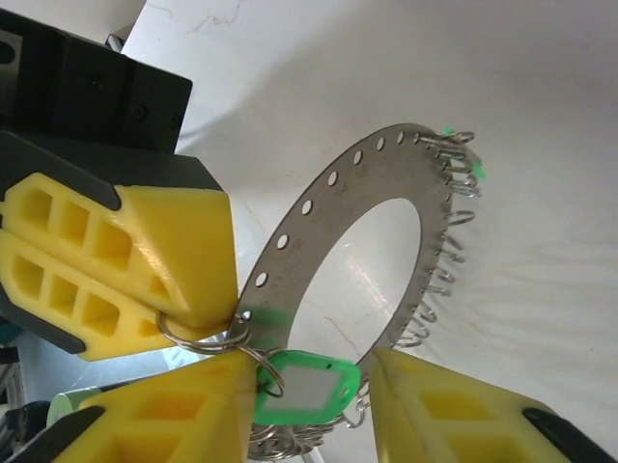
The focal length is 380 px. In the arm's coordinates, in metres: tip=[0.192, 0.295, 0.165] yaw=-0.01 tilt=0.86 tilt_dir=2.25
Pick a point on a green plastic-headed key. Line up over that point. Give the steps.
Green plastic-headed key: pixel (308, 390)
Where the gripper would land: (472, 325)
Gap right in the image ~ -0.013 m
Gap up in the image ~ -0.010 m
Image right, in the arm's axes = (cos(yaw), sin(yaw)) = (cos(-0.01), sin(-0.01)) = (1.000, -0.010)
Image up, in the arm's axes = (-sin(yaw), cos(yaw)) = (0.010, 1.000)
Move = gap right * image right + gap up * image up = -0.013 * (1.000, -0.010) + (-0.010) * (0.010, 1.000) = (-0.013, -0.010) m
Target = tip + move = (0.192, 0.295) + (-0.013, -0.010) = (0.179, 0.285) m
Distance to move = sqrt((-0.013)**2 + (-0.010)**2) = 0.016 m
Already lined up (within 0.02 m)? 0.016 < 0.02, so yes
